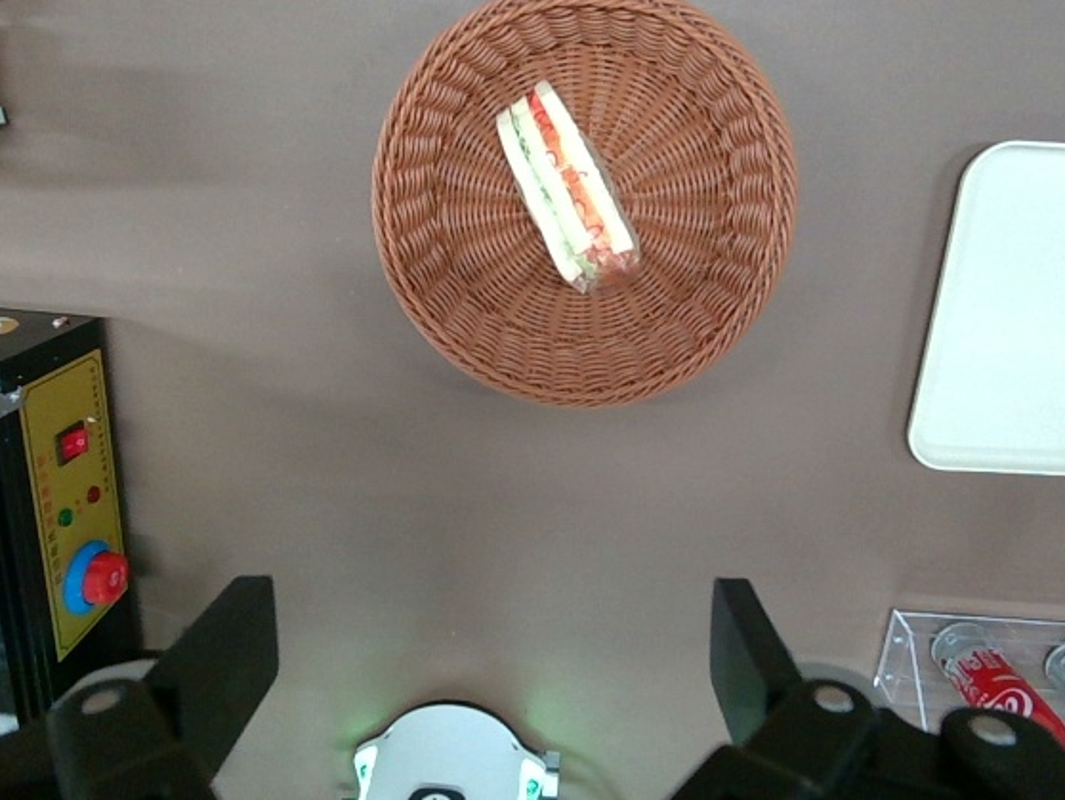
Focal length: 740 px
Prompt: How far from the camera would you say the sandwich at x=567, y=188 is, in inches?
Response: 18.3 in

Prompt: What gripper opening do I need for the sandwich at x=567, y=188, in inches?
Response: 2.1 in

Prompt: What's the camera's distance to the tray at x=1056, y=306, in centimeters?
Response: 57.8 cm

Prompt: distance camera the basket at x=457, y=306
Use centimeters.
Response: 56.1 cm

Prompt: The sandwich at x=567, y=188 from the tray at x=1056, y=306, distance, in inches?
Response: 16.1 in

